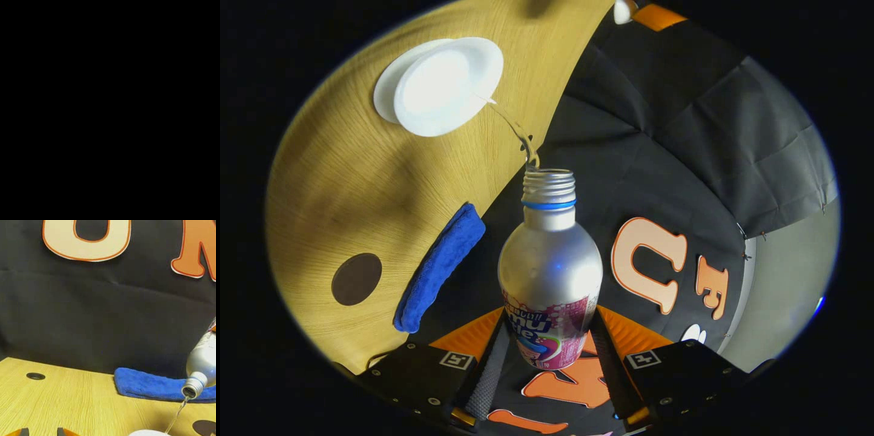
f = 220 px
Query: What's the depth of the spot at pixel <10, 397> in this frame in centimeters? No need to be exact.
Result: 39 centimetres.
Query: Out of the spot at pixel <62, 324> and the spot at pixel <189, 429>, which is closer in?
Result: The spot at pixel <189, 429>.
Query: How far does the spot at pixel <189, 429> sit from the spot at pixel <22, 352> in centimeters? No need to be exact.
Result: 58 centimetres.
Query: How far from the spot at pixel <100, 369> is the spot at pixel <10, 397> in centimeters? No need to be exact.
Result: 36 centimetres.
